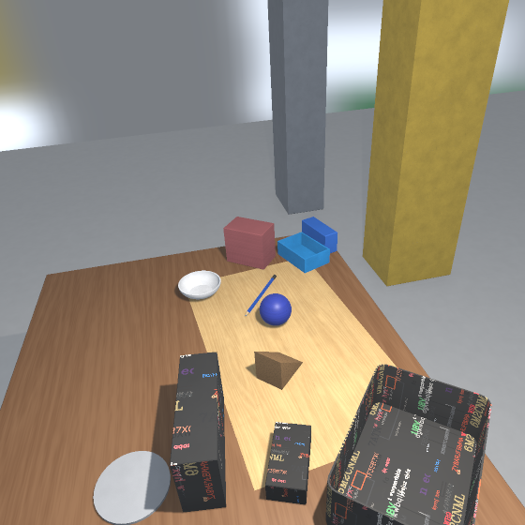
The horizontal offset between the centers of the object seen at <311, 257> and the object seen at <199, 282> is 9.4 inches.
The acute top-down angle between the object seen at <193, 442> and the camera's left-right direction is 85 degrees.
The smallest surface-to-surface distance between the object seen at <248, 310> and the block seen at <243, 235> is 1.3 inches.
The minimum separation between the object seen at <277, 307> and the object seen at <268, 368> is 2.1 inches.
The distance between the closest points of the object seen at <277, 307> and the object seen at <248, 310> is 1.2 inches.
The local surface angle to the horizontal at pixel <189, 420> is 0 degrees.
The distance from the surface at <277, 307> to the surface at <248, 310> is 3.2 inches.
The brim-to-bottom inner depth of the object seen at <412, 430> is 3.0 inches.
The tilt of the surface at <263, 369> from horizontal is 90 degrees.
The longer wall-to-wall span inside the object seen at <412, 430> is 7.5 inches.
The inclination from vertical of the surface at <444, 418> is 0 degrees.
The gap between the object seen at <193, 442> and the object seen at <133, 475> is 0.7 inches.
